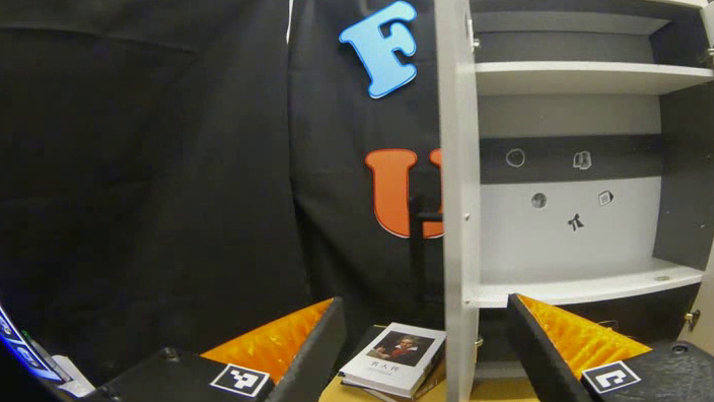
Prompt: I want to know how far point (379, 106) is from the camera. No need to be exact. Spell it out.
Response: Ninety-five centimetres.

Prompt: I wonder if point (288, 146) is further away from the camera than point (599, 13). Reply YES or NO.
Response: YES.

Prompt: How far does point (261, 356) lie from the point of view of this shot? No need to be exact. Spell it out.
Response: Ten centimetres.

